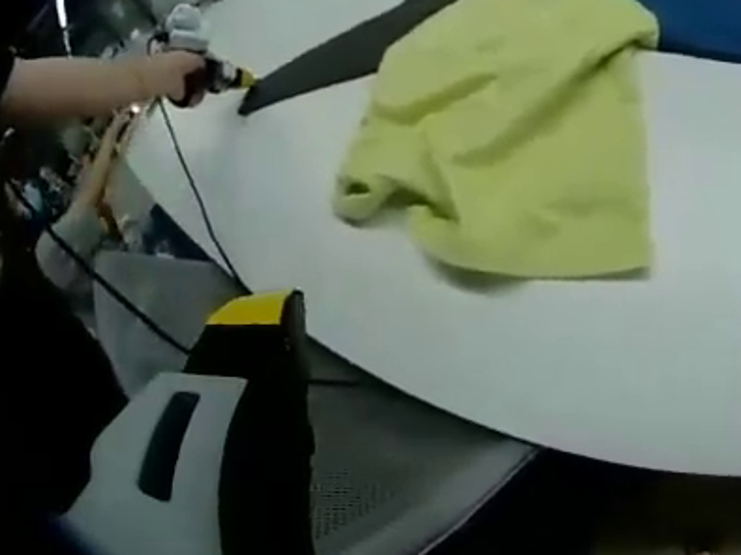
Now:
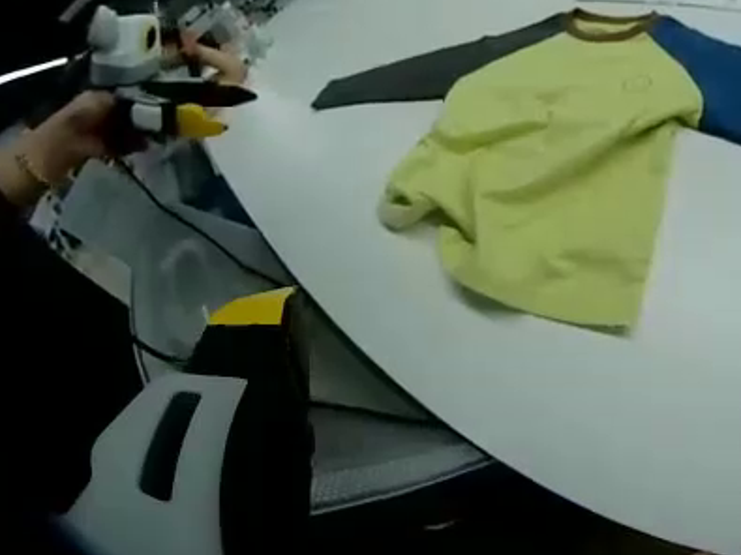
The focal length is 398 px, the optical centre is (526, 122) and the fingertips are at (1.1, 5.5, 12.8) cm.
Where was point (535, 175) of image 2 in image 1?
[498, 129]
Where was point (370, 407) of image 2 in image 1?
[370, 429]
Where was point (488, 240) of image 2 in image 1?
[467, 209]
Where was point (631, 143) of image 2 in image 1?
[591, 75]
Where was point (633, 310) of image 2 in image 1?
[644, 248]
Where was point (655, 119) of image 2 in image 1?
[611, 47]
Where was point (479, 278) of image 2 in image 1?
[467, 253]
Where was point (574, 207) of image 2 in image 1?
[550, 153]
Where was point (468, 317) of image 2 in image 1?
[461, 299]
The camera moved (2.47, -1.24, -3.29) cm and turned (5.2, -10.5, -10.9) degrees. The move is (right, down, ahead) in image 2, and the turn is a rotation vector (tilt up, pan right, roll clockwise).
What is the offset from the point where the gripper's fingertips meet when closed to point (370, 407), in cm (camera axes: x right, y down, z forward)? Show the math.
In image 1: (370, 429)
Lens distortion: too large to triangulate
Depth by eye ≈ 23.0 cm
Right of the camera ≈ -12.0 cm
Down from the camera ≈ 22.0 cm
From the fingertips = (right, down, depth) − fingertips = (-12.0, 22.0, 23.0) − (1.1, 5.5, 12.8) = (-13.1, 16.5, 10.2) cm
Between the fingers? no
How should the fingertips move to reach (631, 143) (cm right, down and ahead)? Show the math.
In image 1: (591, 75)
Lens distortion: small
Corrected for the turn = (591, 75) rotated by (-5.2, 10.5, 10.9) degrees = (673, 131)
Disparity in x = 673 − 631 = 42 px
Pixels from centre = 673 − 526 = 147 px
Depth = (focal length × move right − pixels from centre × move ahead) / disparity = (398 × 2.47 − 147 × (-3.29)) / 42 = (983.06 − (-483.63)) / 42 = 1466.69 / 42 = 34.9 cm
Right of the camera ≈ 9.4 cm
Down from the camera ≈ 1.9 cm
From the fingertips = (right, down, depth) − fingertips = (9.4, 1.9, 34.9) − (1.1, 5.5, 12.8) = (8.3, -3.6, 22.1) cm
Between the fingers? no
